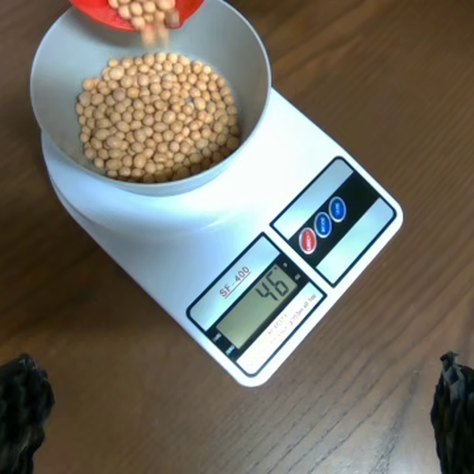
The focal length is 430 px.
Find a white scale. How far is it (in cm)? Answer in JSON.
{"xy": [246, 250], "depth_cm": 25.7}
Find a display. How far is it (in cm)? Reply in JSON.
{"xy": [273, 289], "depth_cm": 25.6}
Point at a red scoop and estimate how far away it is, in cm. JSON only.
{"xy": [117, 21], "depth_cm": 20.3}
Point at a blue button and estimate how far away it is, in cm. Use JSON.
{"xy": [337, 204], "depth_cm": 27.3}
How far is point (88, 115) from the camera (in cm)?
24.3
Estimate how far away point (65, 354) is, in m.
0.253
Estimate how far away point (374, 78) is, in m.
0.325
